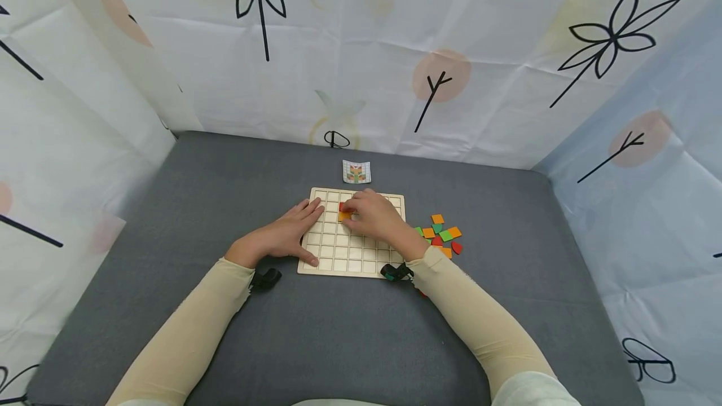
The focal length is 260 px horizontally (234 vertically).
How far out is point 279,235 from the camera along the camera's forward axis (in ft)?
1.49

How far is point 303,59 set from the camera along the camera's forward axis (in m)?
0.51

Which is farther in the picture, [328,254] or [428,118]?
[428,118]

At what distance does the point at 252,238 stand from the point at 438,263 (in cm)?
31.0

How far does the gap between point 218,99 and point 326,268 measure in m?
0.46

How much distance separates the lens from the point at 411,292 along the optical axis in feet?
1.71

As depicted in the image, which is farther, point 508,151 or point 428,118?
point 508,151

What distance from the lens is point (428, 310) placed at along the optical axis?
1.643ft

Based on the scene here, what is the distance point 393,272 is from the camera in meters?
0.49

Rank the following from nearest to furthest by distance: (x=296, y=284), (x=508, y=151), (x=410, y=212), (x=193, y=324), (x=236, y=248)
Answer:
(x=193, y=324)
(x=236, y=248)
(x=296, y=284)
(x=410, y=212)
(x=508, y=151)

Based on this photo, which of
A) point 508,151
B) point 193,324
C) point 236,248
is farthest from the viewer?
point 508,151

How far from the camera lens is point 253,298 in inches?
18.77

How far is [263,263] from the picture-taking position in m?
0.51

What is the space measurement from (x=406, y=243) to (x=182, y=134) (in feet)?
2.10

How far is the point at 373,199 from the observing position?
0.51 metres

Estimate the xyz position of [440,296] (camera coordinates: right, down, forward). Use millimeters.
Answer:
(128, 171, 433)

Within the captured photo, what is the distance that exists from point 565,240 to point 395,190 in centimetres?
43.2

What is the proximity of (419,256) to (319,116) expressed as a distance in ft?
1.40

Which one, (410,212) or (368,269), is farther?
(410,212)

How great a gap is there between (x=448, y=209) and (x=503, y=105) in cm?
28.5

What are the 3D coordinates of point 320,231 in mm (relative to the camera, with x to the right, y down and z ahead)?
(-90, 68, 566)

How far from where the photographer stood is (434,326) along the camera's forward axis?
49.0 centimetres

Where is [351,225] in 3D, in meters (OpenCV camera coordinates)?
(-0.023, 0.054, 0.546)
